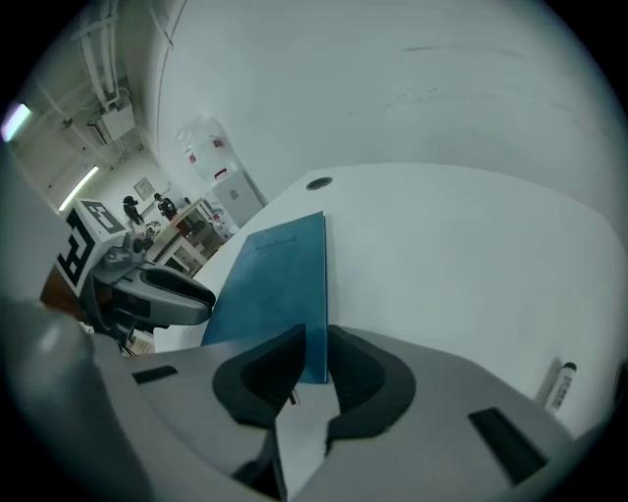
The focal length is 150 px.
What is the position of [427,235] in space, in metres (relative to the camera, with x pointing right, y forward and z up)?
(0.130, 0.147, 0.018)

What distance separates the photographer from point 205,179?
0.912 meters

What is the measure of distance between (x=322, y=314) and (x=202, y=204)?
2.847m

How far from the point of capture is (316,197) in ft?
0.990

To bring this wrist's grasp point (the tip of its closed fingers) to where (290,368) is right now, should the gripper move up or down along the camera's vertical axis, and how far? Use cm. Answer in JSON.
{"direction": "down", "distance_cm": 2.3}

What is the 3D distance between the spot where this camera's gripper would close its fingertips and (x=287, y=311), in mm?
34

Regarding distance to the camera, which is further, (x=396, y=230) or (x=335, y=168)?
(x=335, y=168)

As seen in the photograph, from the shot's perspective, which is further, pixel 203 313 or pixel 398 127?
pixel 398 127

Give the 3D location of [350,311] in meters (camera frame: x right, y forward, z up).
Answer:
(0.031, 0.124, -0.053)

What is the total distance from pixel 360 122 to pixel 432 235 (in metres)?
0.517

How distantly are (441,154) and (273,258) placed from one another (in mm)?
581

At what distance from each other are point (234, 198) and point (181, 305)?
109.9 centimetres

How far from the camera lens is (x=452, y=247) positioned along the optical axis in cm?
12.5

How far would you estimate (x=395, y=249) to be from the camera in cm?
15.1

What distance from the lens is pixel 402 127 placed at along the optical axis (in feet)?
1.164

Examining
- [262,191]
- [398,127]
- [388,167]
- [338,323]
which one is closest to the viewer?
[338,323]

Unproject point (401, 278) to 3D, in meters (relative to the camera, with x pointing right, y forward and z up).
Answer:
(0.082, 0.127, -0.026)

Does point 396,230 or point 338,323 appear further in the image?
point 396,230

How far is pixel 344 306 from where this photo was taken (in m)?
0.130

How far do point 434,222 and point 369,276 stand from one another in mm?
115

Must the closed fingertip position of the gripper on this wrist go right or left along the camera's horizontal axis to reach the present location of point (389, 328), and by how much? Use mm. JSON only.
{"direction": "right", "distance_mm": 66}

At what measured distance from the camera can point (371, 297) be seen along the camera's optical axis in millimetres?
126

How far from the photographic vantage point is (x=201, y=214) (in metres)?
2.762

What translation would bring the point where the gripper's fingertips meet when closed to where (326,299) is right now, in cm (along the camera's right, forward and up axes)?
(1.7, 2.7, 0.8)

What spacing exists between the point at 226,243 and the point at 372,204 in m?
0.310

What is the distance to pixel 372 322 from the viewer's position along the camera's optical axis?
0.112 m

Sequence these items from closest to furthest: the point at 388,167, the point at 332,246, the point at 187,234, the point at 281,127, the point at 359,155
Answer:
the point at 332,246
the point at 388,167
the point at 359,155
the point at 281,127
the point at 187,234
